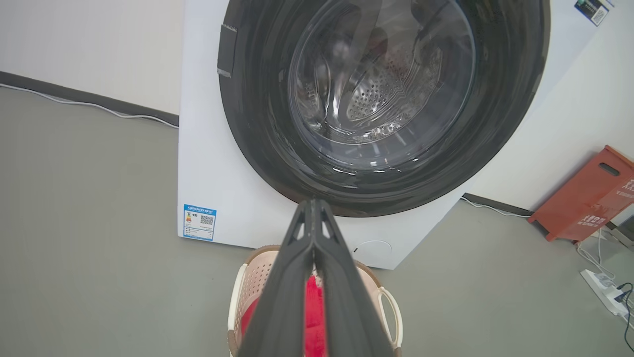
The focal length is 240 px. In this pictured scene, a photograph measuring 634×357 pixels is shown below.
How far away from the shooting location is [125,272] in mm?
451

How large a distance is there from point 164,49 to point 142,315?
705mm

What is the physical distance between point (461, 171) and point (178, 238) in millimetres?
600

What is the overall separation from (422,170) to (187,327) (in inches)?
19.55

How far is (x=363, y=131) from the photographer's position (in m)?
0.448

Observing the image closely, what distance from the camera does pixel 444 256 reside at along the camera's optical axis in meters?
0.754

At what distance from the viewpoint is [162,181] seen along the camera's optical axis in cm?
64.9

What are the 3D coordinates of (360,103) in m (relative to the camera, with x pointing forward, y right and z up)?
(0.426, 0.081, 0.122)

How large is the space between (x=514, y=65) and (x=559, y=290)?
36.51 inches

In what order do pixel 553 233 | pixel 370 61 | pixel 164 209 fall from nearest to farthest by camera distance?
pixel 370 61 < pixel 164 209 < pixel 553 233

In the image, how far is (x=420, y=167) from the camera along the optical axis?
428mm

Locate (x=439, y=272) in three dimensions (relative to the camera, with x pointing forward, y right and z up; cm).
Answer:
(69.5, 36.4, -29.0)

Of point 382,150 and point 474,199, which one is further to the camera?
point 474,199

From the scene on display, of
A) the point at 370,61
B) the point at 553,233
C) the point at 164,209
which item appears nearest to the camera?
the point at 370,61

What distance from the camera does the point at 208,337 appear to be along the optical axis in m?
0.413

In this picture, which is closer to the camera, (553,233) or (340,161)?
(340,161)

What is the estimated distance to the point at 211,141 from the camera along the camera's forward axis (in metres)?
0.411

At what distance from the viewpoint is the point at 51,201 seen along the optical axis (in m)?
0.512

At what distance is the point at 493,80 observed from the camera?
0.357 meters

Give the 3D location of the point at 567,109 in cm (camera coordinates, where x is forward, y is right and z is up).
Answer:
(80.6, 89.2, 22.3)

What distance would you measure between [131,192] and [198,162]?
302 mm

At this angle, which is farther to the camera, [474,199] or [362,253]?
[474,199]

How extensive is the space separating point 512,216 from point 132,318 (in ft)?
4.689
